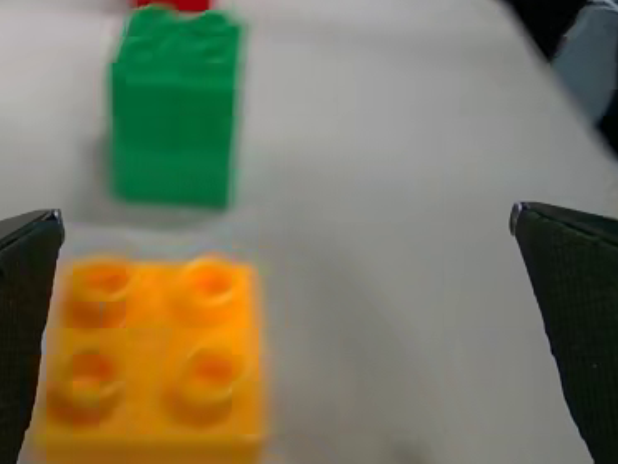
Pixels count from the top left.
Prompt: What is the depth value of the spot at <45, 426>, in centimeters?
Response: about 8.5 centimeters

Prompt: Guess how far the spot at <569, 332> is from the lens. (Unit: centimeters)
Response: about 9.2 centimeters

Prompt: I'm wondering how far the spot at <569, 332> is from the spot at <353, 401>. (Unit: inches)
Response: about 1.9 inches

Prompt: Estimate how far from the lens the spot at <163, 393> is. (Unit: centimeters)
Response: about 9.2 centimeters

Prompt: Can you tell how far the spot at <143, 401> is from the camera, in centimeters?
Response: about 9.1 centimeters

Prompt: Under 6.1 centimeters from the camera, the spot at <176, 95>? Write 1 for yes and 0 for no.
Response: 0

